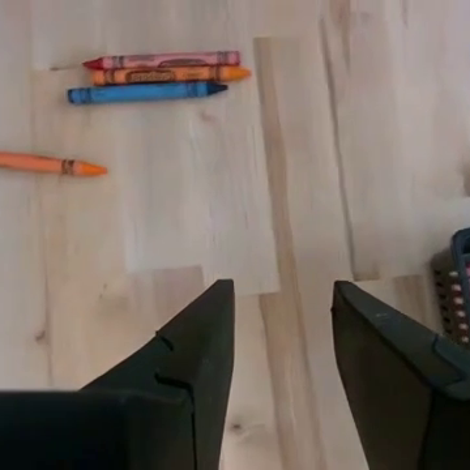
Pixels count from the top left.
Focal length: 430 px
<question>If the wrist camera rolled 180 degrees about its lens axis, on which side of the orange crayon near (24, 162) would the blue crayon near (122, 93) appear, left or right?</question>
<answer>left</answer>
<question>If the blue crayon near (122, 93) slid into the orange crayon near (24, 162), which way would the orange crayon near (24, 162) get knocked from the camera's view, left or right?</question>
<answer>left</answer>
